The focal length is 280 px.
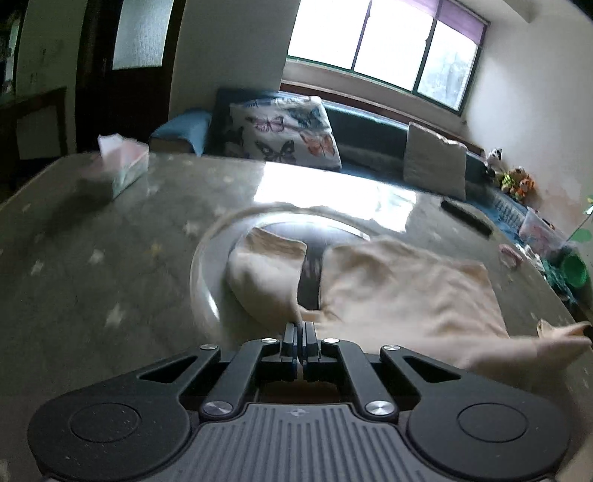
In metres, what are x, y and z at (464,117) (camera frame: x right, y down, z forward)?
(1.916, -1.465, 2.559)

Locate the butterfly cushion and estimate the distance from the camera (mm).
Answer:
(286,133), 1510 mm

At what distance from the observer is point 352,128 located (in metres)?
1.840

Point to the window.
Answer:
(387, 46)

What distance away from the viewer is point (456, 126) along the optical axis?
2.592 metres

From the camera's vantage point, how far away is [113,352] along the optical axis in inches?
7.45

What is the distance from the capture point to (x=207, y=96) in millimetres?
1717

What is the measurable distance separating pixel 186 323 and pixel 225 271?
87 mm

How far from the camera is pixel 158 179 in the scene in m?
0.454

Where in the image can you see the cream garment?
(402, 293)

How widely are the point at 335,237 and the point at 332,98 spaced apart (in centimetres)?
211.9

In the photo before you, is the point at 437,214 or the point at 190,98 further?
the point at 190,98

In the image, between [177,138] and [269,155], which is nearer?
[177,138]

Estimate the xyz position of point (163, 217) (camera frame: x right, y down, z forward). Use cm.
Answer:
(-18.9, -3.6, 36.6)

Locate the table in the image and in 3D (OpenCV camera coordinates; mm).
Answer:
(91, 259), at (-244, 18, 266)

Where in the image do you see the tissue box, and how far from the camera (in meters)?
[123,162], 0.381 meters

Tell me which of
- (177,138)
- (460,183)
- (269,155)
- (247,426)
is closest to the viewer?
(247,426)

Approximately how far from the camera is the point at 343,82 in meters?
2.302

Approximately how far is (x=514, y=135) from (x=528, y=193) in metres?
0.602

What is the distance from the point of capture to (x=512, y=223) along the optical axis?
5.662 ft

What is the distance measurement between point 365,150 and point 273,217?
5.618ft

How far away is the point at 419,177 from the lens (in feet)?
6.285
